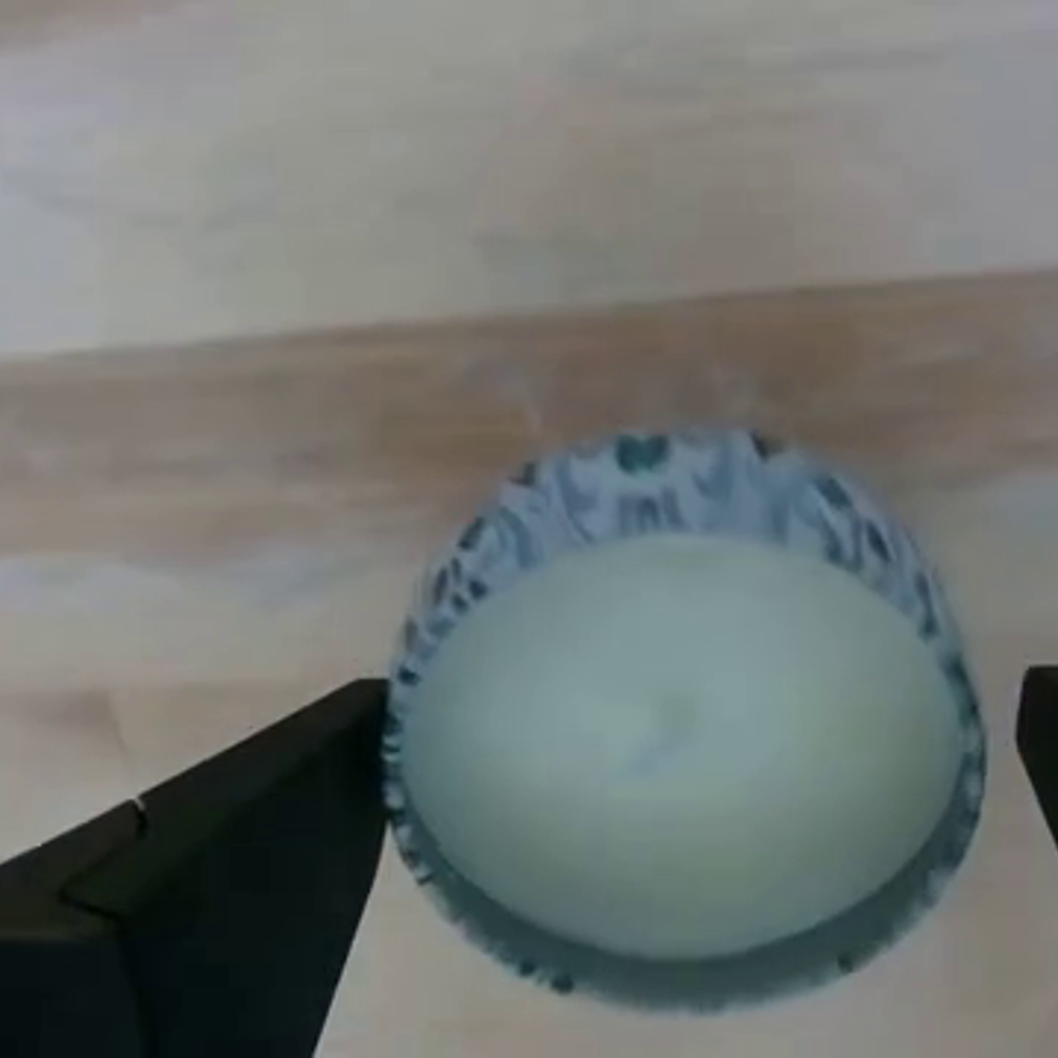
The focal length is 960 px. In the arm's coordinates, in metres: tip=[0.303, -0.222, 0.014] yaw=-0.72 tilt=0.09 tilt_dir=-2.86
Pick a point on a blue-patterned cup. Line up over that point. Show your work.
Blue-patterned cup: pixel (765, 509)
Going straight down, the gripper lands at: (701, 704)
Offset right in the picture ≈ 0.005 m
Offset up in the picture ≈ 0.028 m
Picture right, in the arm's axes = (cos(yaw), sin(yaw)) = (cos(-0.72), sin(-0.72)) = (0.752, -0.659)
Picture up, in the arm's axes = (-sin(yaw), cos(yaw)) = (0.659, 0.752)
Move = offset right × picture right + offset up × picture up = 0.005 × (0.752, -0.659) + 0.028 × (0.659, 0.752) = (0.022, 0.018) m
Goal = tip + move = (0.303, -0.222) + (0.022, 0.018) = (0.325, -0.204) m
Distance to move = √(0.022² + 0.018²) = 0.028 m
Lined up already (within 0.02 m)? 0.028 ≥ 0.02, so no
